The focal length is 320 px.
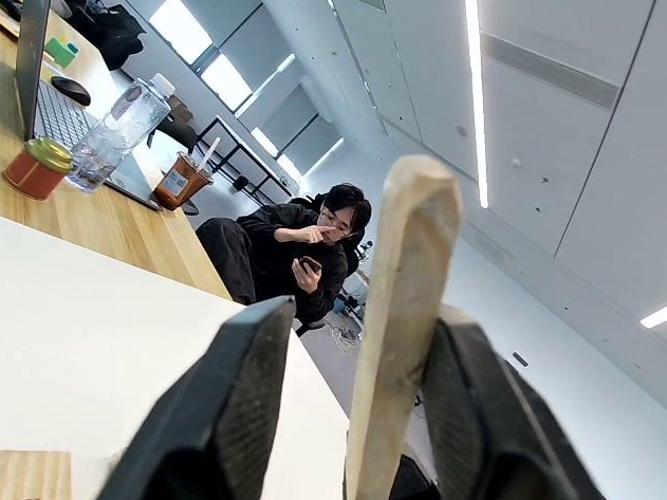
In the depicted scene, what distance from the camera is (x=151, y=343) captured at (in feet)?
1.278

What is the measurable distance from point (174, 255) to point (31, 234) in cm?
27.0

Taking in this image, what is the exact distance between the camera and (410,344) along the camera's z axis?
73 mm

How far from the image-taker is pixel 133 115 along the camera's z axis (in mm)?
554

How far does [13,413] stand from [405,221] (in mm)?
316

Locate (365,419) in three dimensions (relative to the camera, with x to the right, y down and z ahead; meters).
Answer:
(0.009, 0.048, 0.087)

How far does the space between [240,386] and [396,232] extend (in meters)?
0.044

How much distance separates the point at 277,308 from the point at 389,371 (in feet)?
0.109

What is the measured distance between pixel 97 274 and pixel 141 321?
3.14 inches

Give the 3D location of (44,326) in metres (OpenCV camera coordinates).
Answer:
(-0.266, 0.070, 0.298)

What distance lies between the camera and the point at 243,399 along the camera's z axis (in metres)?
0.062

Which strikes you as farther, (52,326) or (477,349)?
(52,326)

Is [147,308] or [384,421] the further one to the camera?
[147,308]

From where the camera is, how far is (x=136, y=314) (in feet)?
1.339

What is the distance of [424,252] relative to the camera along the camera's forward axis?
0.221 ft

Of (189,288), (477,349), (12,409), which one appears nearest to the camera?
(477,349)

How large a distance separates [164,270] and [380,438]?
570 millimetres

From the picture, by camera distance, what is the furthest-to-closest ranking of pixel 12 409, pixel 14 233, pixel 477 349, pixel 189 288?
pixel 189 288
pixel 14 233
pixel 12 409
pixel 477 349

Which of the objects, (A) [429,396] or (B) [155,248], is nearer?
(A) [429,396]

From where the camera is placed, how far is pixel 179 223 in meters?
0.775

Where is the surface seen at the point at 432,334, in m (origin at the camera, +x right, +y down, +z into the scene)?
(0.024, 0.020, 0.074)

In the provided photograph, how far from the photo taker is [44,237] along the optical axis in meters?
0.384

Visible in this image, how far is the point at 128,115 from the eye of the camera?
1.813ft
